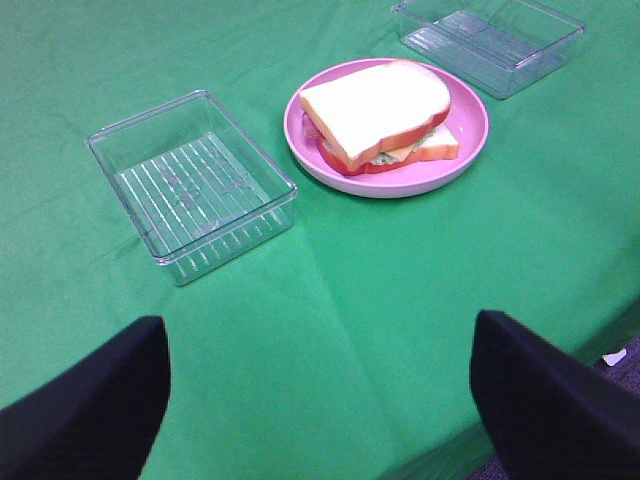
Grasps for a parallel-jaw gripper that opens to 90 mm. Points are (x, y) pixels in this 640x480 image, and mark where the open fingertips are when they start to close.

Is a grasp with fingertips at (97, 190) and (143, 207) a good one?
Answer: No

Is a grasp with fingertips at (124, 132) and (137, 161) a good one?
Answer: No

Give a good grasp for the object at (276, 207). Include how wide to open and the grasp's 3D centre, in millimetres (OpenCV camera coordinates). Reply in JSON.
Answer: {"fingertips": [[223, 166], [272, 146]], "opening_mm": 55, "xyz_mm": [-72, -63, 508]}

